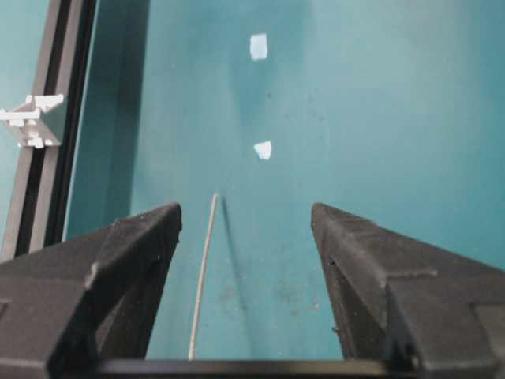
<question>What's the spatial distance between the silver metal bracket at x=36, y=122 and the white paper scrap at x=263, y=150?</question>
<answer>They're about 12.1 centimetres apart.</answer>
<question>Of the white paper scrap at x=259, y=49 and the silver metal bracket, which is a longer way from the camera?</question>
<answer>Probably the white paper scrap.</answer>
